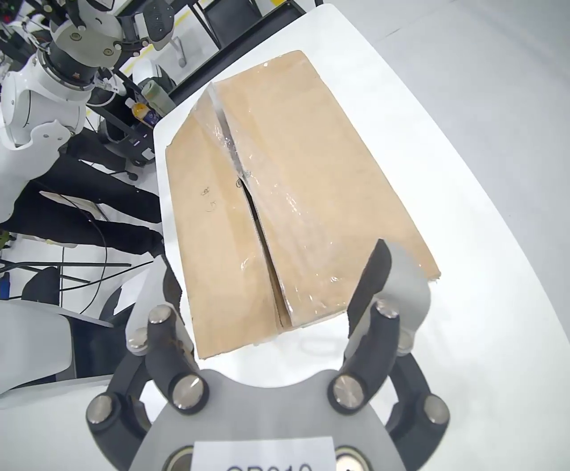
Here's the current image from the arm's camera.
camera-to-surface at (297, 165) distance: 0.21 m.
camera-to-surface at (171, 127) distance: 0.61 m.
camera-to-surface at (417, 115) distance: 0.34 m.
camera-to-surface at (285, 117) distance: 0.23 m.
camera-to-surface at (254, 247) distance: 0.20 m.
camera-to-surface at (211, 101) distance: 0.26 m.
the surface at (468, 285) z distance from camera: 0.26 m.
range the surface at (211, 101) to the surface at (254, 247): 0.19 m.
